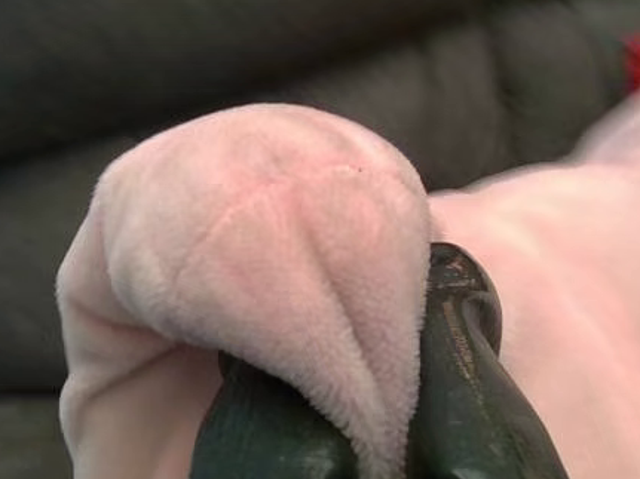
[INFO] the point at (76, 387) camera range (cm): 12
[INFO] the point at (171, 297) range from camera (cm): 6
[INFO] depth of the point at (174, 286) (cm): 6
[INFO] distance from camera to the point at (385, 153) (cm): 8
